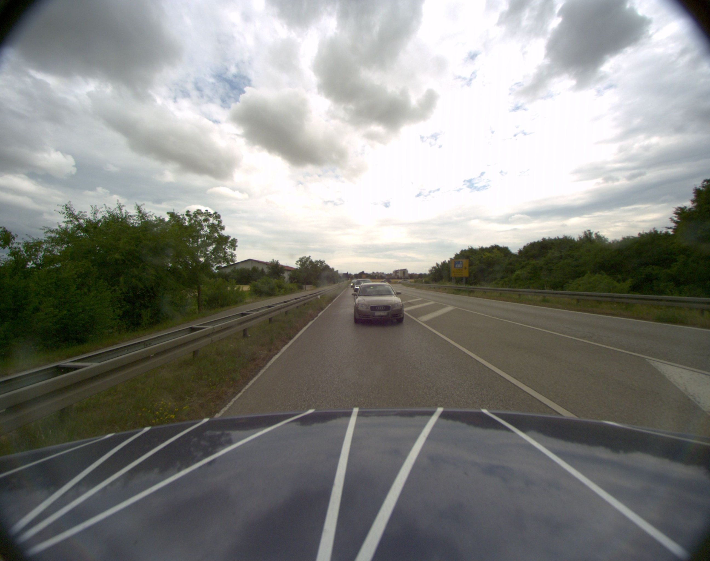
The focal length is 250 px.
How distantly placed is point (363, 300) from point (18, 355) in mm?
8707

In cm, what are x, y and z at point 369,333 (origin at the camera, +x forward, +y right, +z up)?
(778, 41, -155)

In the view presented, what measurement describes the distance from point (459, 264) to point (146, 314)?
27.3 metres

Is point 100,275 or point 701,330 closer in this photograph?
point 701,330

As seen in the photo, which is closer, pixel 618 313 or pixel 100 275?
pixel 100 275

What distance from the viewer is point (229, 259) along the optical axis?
1496 cm

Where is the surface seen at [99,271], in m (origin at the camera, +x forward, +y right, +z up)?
(8.46, -8.73, 0.41)

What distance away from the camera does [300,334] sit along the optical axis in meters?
7.78

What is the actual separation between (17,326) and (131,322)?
4244 millimetres

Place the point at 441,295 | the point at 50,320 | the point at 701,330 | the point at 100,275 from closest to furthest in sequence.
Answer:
the point at 50,320, the point at 701,330, the point at 100,275, the point at 441,295

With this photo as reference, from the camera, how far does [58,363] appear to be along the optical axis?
5.33 meters

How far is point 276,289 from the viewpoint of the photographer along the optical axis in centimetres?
2847

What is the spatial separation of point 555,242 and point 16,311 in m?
39.4

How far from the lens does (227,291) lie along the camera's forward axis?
17235 mm

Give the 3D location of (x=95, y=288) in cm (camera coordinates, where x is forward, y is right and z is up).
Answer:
(750, -784, -15)

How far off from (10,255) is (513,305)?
1872 centimetres

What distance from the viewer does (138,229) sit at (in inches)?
377

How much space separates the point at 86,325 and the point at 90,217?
17.2 feet

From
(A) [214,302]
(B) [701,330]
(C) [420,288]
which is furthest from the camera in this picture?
(C) [420,288]

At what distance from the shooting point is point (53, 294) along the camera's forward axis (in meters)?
6.14

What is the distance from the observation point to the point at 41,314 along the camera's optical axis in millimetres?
5194

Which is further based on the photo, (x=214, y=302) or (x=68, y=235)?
(x=214, y=302)

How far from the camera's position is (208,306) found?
16.8 meters
